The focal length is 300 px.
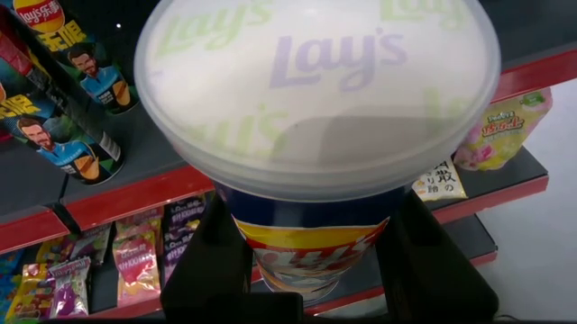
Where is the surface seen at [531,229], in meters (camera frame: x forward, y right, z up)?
(1.128, 0.924, -0.226)

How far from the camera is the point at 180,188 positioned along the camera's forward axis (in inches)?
14.38

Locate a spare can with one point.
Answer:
(315,99)

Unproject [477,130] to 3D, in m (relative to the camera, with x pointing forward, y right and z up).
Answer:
(0.647, 0.413, 0.086)

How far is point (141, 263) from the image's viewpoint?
730 mm

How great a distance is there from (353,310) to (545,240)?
2.530 ft

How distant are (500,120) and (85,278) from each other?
1048 mm

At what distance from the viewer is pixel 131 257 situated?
0.74 m

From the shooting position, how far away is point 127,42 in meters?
0.52

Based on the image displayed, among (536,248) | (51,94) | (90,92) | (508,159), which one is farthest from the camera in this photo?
(536,248)

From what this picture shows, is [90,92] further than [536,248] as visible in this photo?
No

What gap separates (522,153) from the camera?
73.7cm

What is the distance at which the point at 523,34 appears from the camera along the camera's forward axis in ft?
1.24

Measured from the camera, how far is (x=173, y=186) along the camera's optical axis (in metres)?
0.36

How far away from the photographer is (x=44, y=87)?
0.927ft

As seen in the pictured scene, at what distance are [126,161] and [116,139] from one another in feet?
0.18

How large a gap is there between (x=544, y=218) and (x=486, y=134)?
780 mm

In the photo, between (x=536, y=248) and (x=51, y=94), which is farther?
(x=536, y=248)
